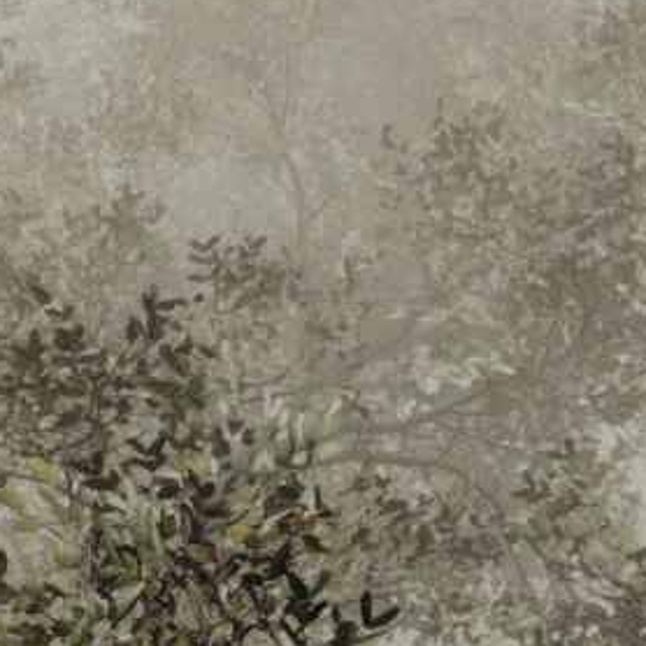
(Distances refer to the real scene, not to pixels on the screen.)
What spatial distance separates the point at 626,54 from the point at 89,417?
506cm

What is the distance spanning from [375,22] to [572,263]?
6620mm

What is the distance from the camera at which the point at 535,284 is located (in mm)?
6038

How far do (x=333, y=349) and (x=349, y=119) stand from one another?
421 centimetres

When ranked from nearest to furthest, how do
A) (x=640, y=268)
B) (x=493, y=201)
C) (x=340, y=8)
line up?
1. (x=640, y=268)
2. (x=493, y=201)
3. (x=340, y=8)

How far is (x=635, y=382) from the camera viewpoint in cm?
660

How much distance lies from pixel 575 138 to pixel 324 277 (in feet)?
16.1

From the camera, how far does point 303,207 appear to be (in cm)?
1056

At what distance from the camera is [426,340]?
10098 millimetres

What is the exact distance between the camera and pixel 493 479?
9044 mm

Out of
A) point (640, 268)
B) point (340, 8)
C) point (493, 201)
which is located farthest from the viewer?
point (340, 8)

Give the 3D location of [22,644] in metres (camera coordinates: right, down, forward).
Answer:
(-1.59, 1.74, 4.07)

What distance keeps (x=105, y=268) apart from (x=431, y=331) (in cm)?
397

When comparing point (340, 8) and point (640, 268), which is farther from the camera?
point (340, 8)

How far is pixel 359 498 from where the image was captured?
12020 millimetres

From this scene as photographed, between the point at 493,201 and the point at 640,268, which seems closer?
the point at 640,268

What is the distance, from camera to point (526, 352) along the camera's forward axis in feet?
24.0

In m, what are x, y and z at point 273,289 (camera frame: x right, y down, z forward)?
(-0.38, -0.26, 6.39)

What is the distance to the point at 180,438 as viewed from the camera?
5180 mm

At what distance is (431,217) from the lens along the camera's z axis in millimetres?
7541

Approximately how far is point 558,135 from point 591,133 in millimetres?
949

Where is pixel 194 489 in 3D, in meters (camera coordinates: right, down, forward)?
(-0.71, 0.95, 4.25)
